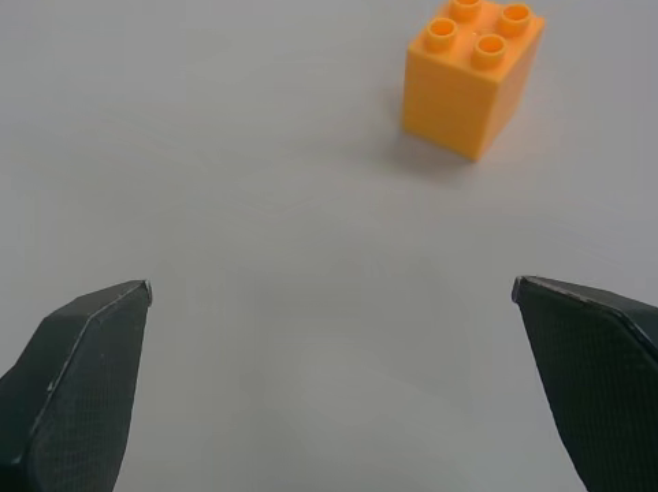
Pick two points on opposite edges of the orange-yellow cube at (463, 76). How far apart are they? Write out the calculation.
Physical size ~ 4.7 cm
Endpoints: (440, 146), (488, 2)
Size in the image = sqrt((488 - 440)**2 + (146 - 2)**2) = 152 px
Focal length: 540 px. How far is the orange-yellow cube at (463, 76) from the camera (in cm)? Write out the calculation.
Distance = focal length * physical size / size in the image = 540 * 4.7 / 152 = 16.7 cm
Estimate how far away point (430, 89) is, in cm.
17.4
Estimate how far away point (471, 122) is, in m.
0.17
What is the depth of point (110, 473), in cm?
7.5
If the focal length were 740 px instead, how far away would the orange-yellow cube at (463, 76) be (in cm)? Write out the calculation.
Distance = focal length * physical size / size in the image = 740 * 4.7 / 152 = 22.9 cm
